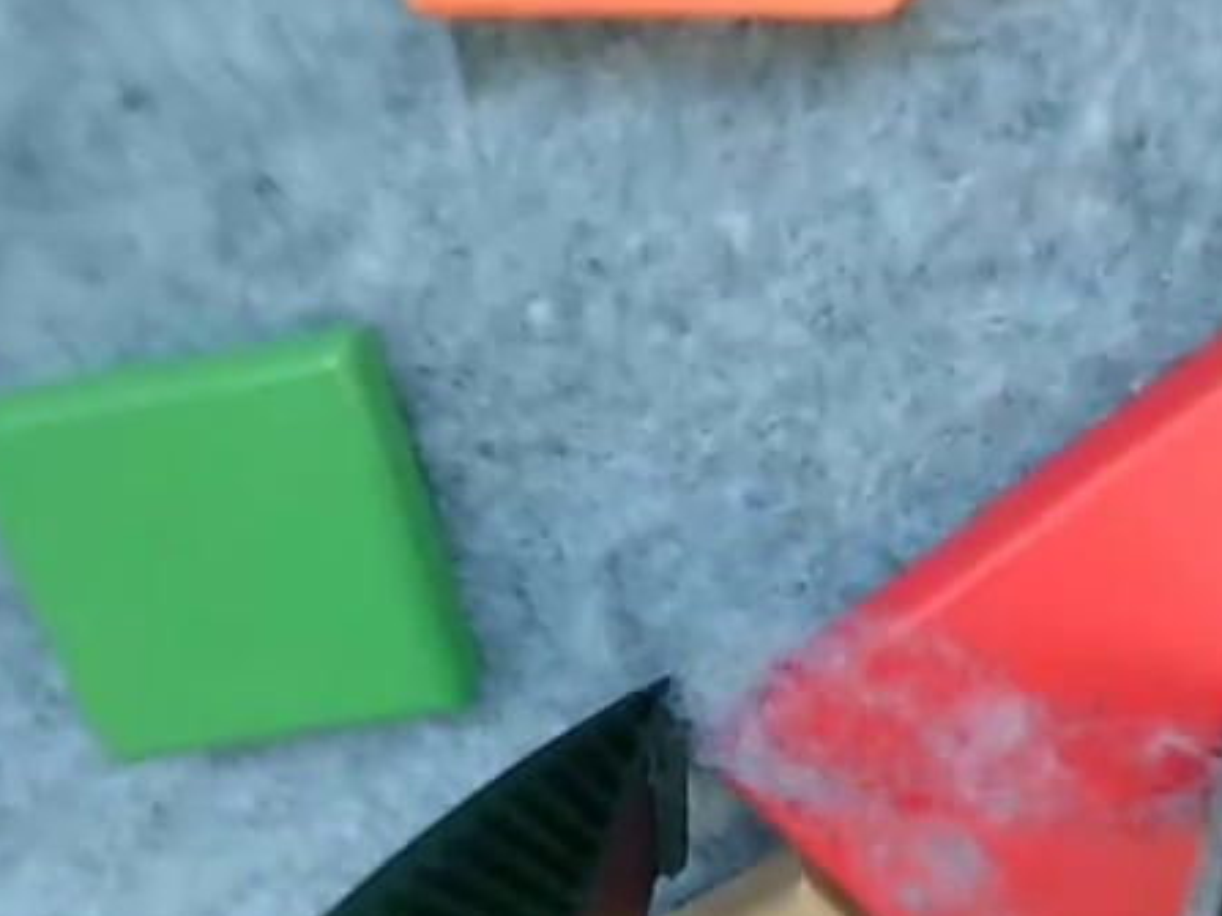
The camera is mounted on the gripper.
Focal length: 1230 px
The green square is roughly 35 millimeters across.
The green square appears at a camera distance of 104 millimeters.
